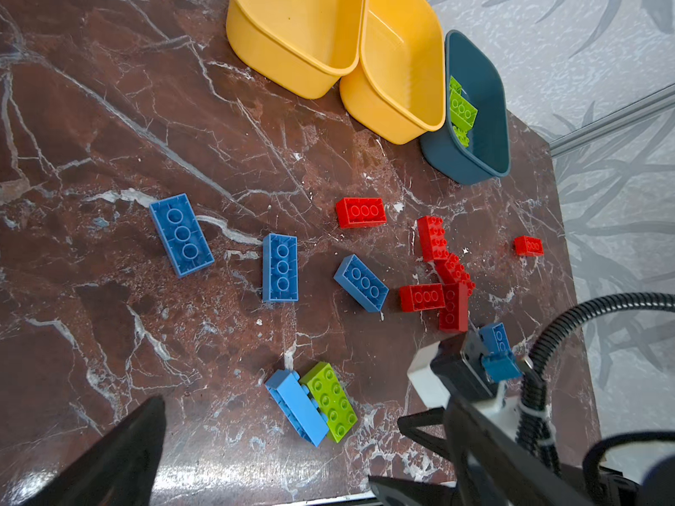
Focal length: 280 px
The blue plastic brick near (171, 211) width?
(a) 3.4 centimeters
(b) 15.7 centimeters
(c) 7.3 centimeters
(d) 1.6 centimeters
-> a
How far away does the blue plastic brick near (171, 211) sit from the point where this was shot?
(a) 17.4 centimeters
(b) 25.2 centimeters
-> b
